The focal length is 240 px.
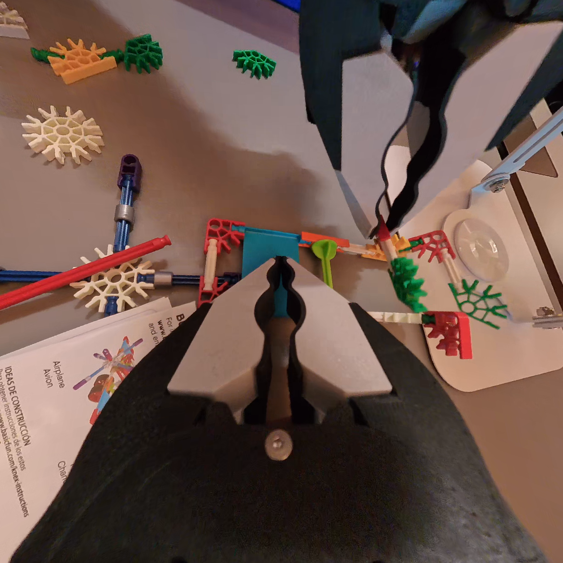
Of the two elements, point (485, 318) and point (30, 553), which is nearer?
point (30, 553)

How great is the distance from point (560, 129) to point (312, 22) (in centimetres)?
23.5

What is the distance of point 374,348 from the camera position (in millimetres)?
76

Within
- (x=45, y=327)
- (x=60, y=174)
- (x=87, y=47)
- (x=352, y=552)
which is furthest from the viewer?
(x=87, y=47)

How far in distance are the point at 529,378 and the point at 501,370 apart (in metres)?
0.037

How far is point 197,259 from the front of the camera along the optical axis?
0.150m

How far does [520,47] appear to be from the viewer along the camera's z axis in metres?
0.075

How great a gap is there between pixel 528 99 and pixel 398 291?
0.296 feet

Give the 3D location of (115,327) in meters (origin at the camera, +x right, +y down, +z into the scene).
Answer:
(-0.077, 0.021, 0.109)

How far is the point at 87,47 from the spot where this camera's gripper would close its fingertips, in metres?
0.205

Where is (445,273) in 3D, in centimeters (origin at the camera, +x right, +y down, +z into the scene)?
(14.3, -0.7, 20.6)

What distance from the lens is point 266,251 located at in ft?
0.517

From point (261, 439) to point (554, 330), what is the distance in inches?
12.57

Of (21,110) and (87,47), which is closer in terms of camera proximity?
(21,110)

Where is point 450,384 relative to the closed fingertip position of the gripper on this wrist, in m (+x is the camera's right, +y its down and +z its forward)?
(0.125, 0.092, 0.023)

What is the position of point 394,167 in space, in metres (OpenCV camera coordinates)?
(0.108, -0.109, 0.226)

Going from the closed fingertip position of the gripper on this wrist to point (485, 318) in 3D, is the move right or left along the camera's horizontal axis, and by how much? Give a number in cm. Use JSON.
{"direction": "right", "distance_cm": 17.5}

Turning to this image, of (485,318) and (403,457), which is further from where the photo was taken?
(485,318)

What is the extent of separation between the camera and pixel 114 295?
0.124 m

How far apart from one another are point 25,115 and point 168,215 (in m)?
0.100

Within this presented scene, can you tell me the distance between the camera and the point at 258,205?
174mm

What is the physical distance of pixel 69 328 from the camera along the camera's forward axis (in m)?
0.119

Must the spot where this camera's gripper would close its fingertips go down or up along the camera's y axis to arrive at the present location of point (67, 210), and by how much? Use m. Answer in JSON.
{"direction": "up", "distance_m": 0.026}

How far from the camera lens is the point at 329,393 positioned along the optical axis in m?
0.067

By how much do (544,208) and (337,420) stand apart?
0.409 metres

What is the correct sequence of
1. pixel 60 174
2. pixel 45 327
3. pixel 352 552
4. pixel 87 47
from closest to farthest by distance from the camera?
1. pixel 352 552
2. pixel 45 327
3. pixel 60 174
4. pixel 87 47

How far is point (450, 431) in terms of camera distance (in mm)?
56
